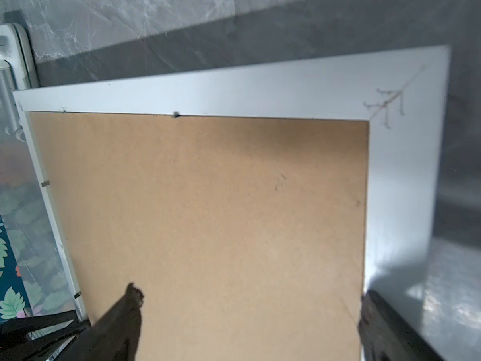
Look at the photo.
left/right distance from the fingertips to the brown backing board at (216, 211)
Maybe 15 millimeters left.
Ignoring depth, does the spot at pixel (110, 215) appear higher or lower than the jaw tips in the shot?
In the shot, the spot at pixel (110, 215) appears higher than the jaw tips.
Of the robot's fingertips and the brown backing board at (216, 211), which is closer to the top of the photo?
The brown backing board at (216, 211) is nearer the top of the photo than the robot's fingertips.
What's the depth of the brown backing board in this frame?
The depth is 141 millimeters.
